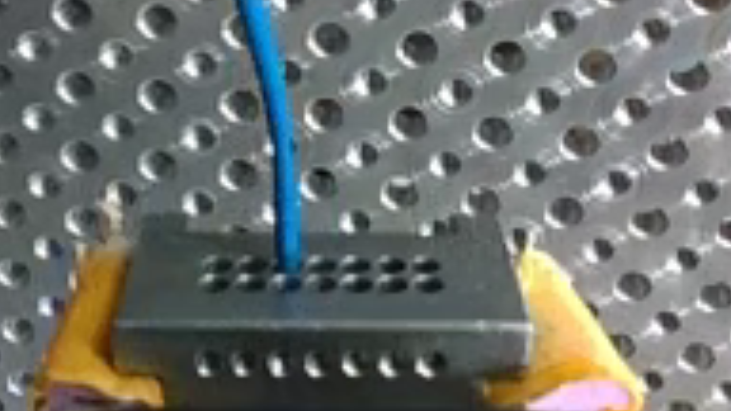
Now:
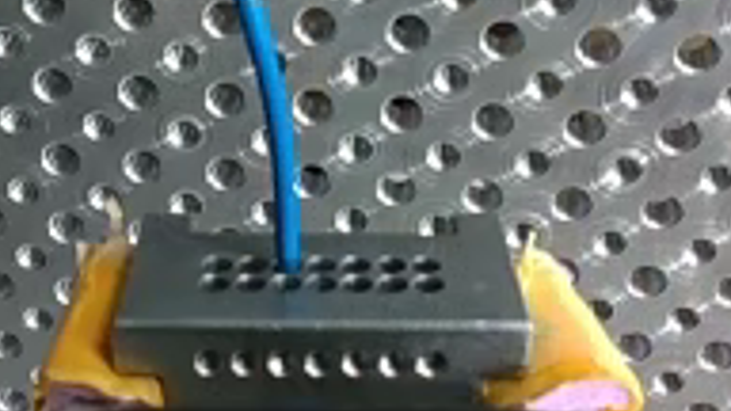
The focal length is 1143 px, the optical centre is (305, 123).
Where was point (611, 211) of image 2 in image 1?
[600, 219]
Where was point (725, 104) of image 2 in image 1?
[712, 124]
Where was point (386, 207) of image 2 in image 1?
[389, 211]
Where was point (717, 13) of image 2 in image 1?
[708, 40]
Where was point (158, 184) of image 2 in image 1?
[172, 182]
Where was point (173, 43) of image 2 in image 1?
[192, 51]
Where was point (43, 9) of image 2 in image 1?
[72, 16]
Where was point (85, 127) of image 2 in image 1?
[106, 128]
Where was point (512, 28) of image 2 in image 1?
[514, 47]
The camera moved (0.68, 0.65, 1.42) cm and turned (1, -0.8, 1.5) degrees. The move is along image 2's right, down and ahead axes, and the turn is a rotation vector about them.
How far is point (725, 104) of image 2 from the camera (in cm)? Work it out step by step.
Match in image 1: (712, 124)
Lens distortion: small
Corrected for the turn = (712, 124) rotated by (-1, 0.8, -1.5) degrees = (730, 133)
Parallax in y = 133 - 104 = 29 px
Pixels from centre = 133 - 123 = 10 px
Depth = (focal length * move down - pixels from centre * move ahead) / parallax = (1143 * 0.65 - 10 * 1.42) / 29 = (742.95 - 14.2) / 29 = 728.75 / 29 = 25.1 cm
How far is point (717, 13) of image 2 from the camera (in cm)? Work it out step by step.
Match in image 1: (708, 40)
Lens distortion: small
Corrected for the turn = (708, 40) rotated by (-1, 0.8, -1.5) degrees = (723, 49)
Parallax in y = 49 - 13 = 36 px
Pixels from centre = 49 - 123 = -74 px
Depth = (focal length * move down - pixels from centre * move ahead) / parallax = (1143 * 0.65 - (-74) * 1.42) / 36 = (742.95 - (-105.08)) / 36 = 848.03 / 36 = 23.6 cm
